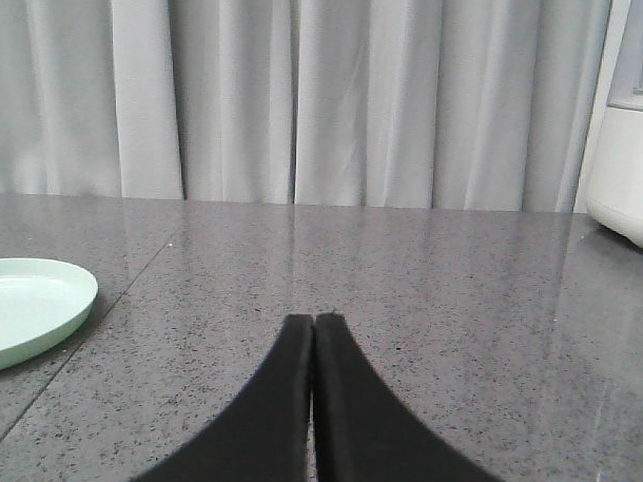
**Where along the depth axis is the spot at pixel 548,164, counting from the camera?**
around 78.6 cm

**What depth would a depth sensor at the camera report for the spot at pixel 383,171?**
around 78.6 cm

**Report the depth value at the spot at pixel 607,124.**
around 65.5 cm

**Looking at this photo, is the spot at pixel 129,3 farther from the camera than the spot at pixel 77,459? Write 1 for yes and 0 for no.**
1

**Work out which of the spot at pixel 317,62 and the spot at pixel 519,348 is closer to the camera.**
the spot at pixel 519,348

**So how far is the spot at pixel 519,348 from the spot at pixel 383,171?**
around 42.2 cm

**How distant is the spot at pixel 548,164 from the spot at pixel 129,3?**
around 63.8 cm

